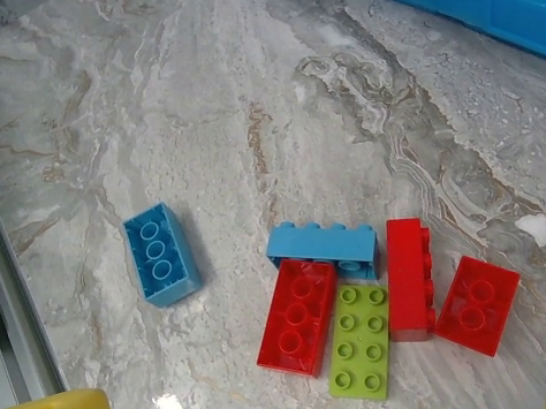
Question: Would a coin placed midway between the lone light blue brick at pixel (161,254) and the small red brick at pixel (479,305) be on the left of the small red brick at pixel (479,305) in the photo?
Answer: yes

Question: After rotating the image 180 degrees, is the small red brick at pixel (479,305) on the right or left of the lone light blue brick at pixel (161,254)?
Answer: left

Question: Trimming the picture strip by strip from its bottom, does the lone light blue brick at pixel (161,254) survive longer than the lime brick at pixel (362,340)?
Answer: yes

